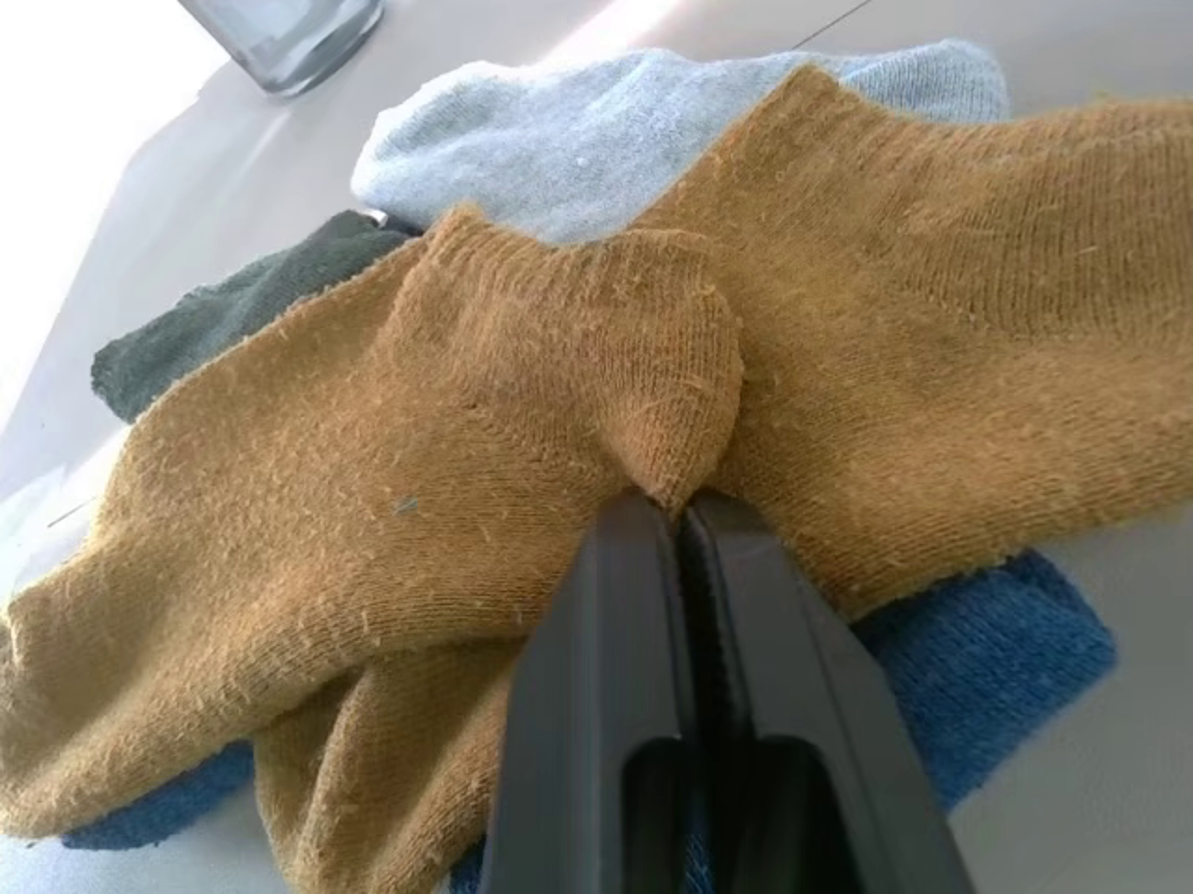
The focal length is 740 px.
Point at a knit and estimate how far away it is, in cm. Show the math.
Pixel: (135, 367)
Opposite edges: (100, 395), (369, 218)
Span in the image = √((369 − 100)² + (395 − 218)²) = 322 px
True span ≈ 8.1 cm
Depth = focal length × true span ÷ span in the image = 740 × 8.1 ÷ 322 = 18.6 cm
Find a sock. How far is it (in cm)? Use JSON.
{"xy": [342, 522], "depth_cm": 11.1}
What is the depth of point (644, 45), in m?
0.204
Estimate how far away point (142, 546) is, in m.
0.135
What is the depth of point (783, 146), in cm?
12.1
